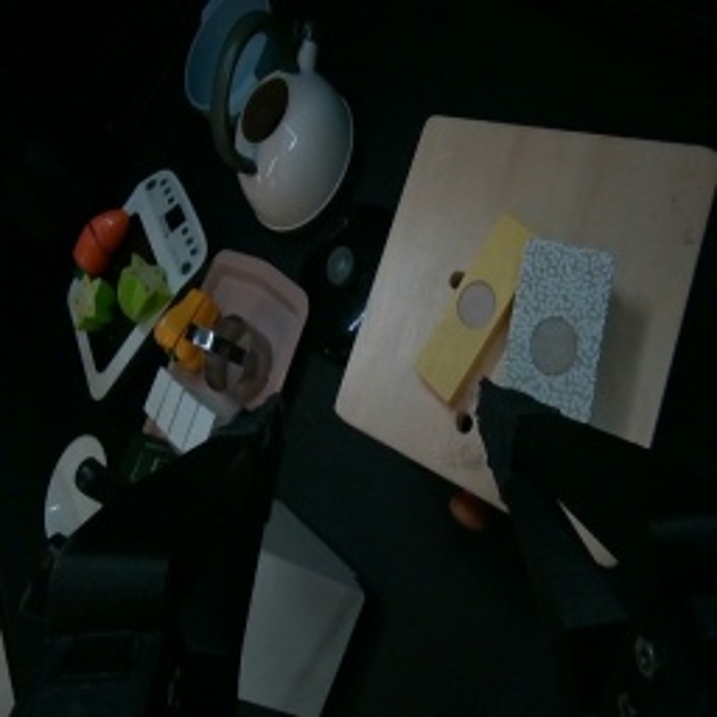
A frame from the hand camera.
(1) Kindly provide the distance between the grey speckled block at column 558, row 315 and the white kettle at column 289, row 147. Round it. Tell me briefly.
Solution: They're about 11 inches apart.
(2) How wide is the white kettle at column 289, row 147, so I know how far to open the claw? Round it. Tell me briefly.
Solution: Probably around 4 inches.
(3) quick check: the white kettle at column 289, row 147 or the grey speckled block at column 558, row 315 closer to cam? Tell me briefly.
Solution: The grey speckled block, it seems.
